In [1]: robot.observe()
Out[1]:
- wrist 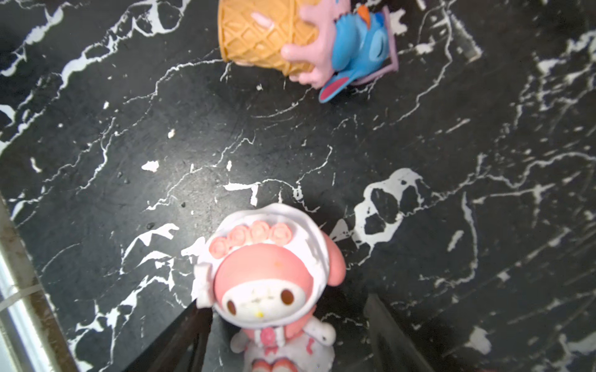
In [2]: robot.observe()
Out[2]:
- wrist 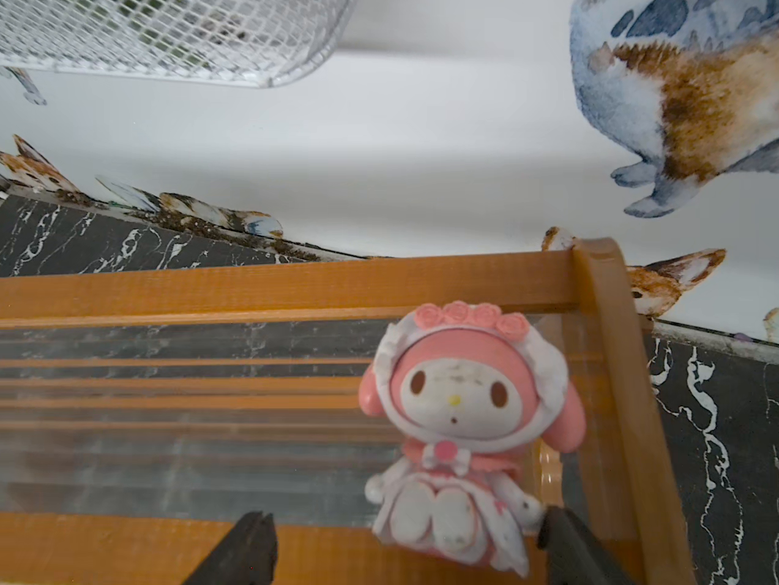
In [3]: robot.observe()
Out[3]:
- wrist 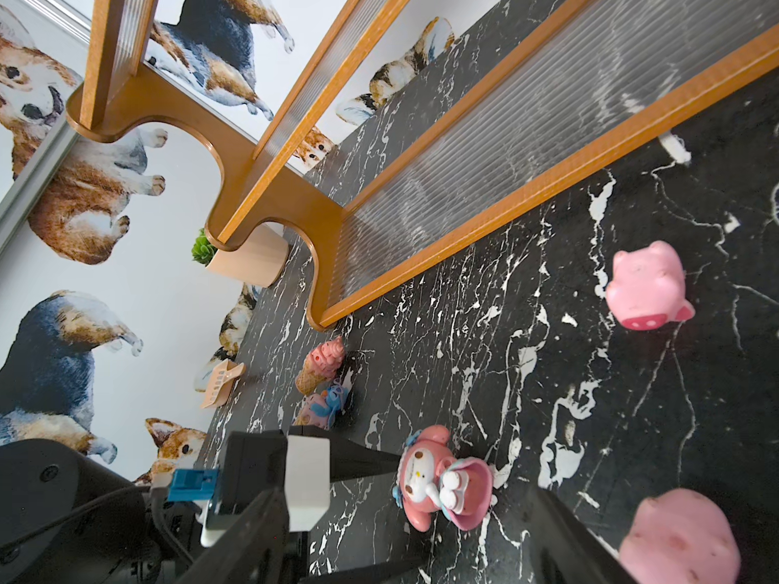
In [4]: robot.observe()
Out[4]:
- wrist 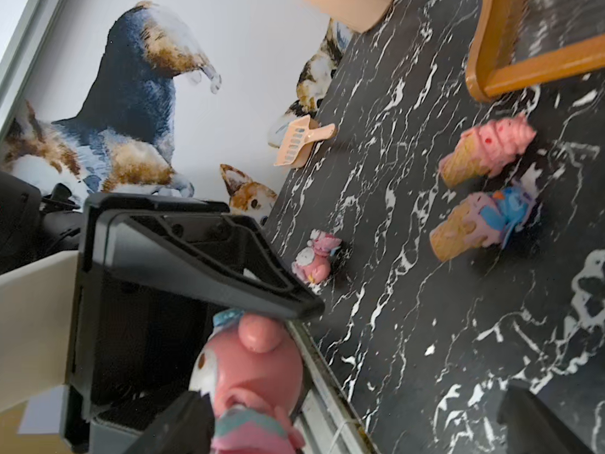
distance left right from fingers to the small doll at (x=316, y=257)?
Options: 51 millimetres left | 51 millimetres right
51 millimetres left
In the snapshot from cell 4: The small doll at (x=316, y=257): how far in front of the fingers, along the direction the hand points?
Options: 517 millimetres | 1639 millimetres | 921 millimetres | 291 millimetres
291 millimetres
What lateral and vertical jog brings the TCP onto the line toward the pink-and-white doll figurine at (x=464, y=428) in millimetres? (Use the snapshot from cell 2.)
12 millimetres right; 18 millimetres up
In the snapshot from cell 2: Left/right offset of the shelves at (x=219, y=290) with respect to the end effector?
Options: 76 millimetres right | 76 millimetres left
76 millimetres left
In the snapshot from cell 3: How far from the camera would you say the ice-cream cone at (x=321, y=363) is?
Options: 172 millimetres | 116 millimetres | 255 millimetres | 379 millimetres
379 millimetres
